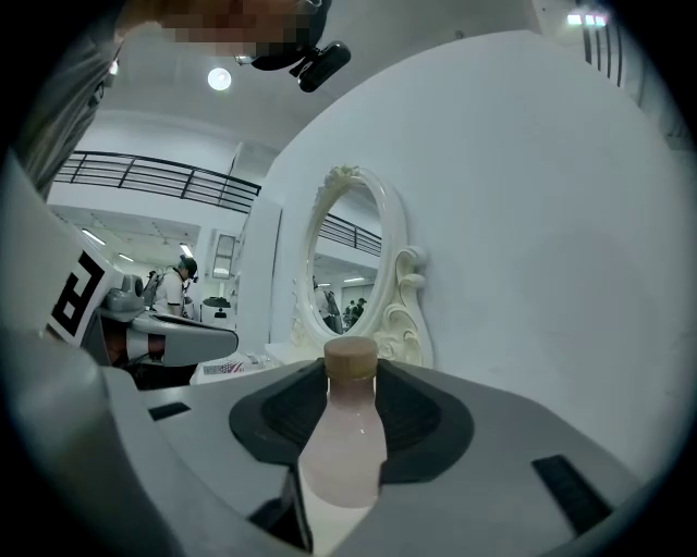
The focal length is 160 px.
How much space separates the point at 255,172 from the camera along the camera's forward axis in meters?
3.733

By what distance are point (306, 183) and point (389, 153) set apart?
723 mm

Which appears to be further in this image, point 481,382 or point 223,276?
point 223,276

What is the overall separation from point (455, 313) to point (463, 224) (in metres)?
0.188

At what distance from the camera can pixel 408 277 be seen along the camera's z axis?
0.337 m

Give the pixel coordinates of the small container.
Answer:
(347,434)

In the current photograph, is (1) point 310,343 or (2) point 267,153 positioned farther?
(2) point 267,153

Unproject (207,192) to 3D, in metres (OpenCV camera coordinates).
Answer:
(-3.272, -1.984, 2.811)

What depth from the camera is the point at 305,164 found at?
44.65 inches

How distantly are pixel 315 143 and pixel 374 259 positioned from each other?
1.244m

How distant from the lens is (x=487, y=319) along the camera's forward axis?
247mm

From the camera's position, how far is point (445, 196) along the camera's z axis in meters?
0.333

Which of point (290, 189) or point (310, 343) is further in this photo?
point (290, 189)

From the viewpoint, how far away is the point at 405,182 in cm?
42.3

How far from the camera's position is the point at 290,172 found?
4.780 feet

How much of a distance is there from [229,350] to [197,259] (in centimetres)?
354.4

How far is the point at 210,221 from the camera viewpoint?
266.1cm

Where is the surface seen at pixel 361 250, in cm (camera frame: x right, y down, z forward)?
(3.7, -9.4, 55.3)
